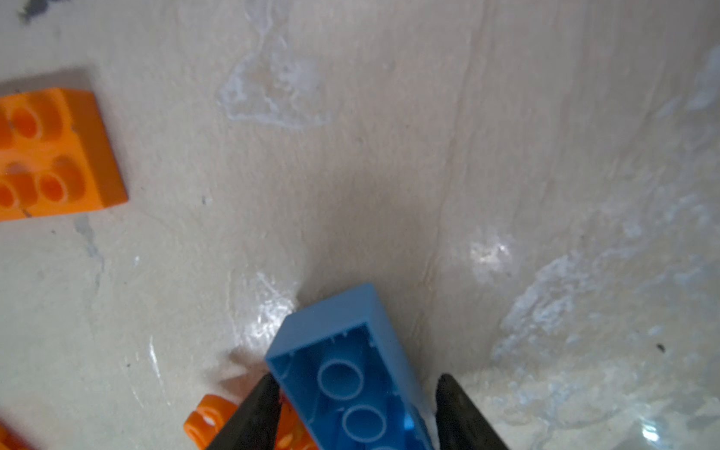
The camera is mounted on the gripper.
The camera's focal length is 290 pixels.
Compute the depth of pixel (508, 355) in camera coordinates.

3.9 inches

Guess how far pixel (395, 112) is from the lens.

3.2 inches

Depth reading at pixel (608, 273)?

3.5 inches

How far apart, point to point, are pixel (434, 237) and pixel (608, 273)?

2.1 inches

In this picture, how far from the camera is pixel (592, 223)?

3.4 inches

